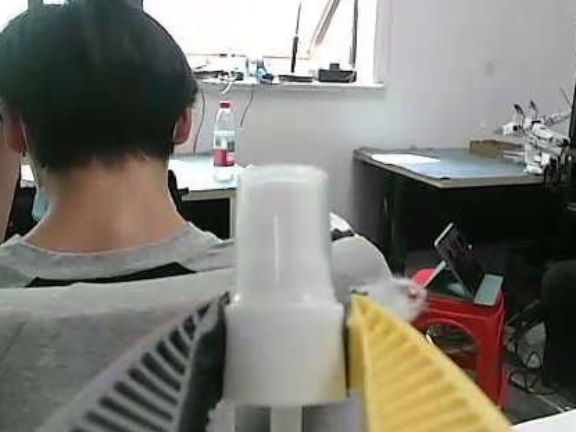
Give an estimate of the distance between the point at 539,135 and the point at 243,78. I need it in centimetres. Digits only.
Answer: 125
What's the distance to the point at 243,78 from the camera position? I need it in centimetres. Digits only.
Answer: 271
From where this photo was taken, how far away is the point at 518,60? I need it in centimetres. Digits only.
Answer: 310
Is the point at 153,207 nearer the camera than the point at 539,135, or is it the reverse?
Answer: point at 153,207
